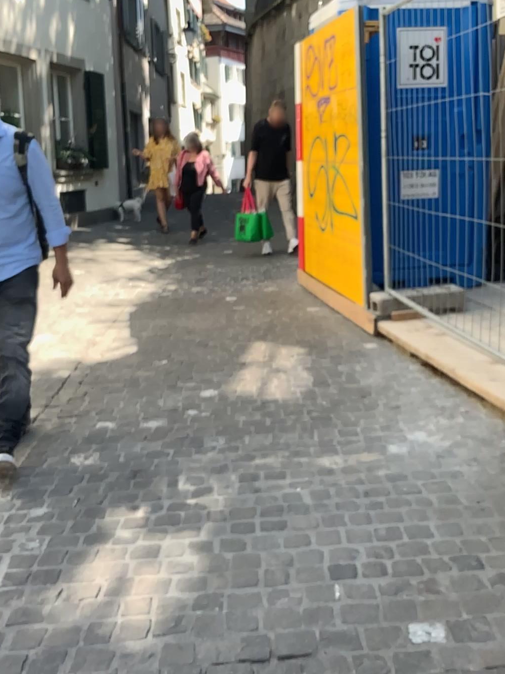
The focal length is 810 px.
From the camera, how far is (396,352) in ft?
16.1

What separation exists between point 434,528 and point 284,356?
236 cm

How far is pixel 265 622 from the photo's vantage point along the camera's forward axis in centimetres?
226

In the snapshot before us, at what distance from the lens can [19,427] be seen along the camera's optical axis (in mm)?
3545

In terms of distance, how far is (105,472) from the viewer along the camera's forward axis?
3377 mm

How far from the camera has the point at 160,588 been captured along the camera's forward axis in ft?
8.12

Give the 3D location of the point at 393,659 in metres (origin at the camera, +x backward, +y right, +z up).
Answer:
(-2.07, 0.36, -0.82)

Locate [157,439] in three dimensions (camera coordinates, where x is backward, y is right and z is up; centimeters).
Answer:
(-373, -43, -46)

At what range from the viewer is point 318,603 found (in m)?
2.33

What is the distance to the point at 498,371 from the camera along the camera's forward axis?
410cm

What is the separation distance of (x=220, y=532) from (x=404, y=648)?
861 millimetres

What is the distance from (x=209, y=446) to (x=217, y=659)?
59.5 inches

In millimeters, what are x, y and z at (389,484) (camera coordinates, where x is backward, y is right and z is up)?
(-3083, 523, -559)

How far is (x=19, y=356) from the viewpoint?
3.52 m

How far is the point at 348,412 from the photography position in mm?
3919
